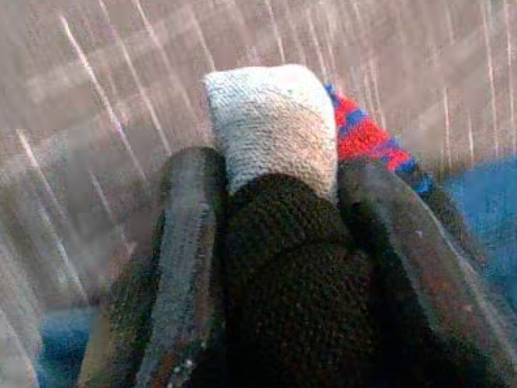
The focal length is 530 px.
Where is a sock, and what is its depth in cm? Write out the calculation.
Position in the image: (274, 127)
Edge pixels: (217, 137), (335, 131)
Span in the image = sqrt((335 - 217)^2 + (137 - 131)^2) = 118 px
True span: about 2.1 cm
Depth = focal length * true span / span in the image = 530 * 2.1 / 118 = 9.4 cm
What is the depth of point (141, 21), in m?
0.199
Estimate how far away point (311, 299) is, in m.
0.064
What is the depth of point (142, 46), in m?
0.199
